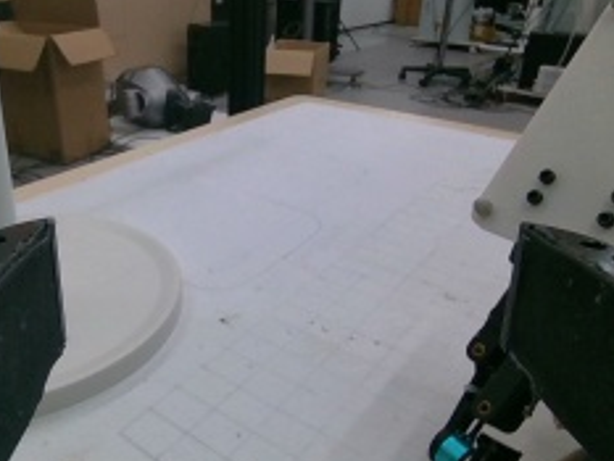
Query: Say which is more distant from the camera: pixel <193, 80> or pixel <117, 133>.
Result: Pixel <193, 80>
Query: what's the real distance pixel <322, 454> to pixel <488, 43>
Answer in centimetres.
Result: 512.4 centimeters
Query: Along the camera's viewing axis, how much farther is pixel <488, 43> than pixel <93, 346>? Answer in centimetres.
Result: 460.5 centimeters
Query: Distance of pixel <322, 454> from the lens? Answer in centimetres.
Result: 25.5 centimeters
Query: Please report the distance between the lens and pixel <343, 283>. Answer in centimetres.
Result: 38.6 centimeters
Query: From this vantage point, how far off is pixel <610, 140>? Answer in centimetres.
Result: 17.1 centimeters
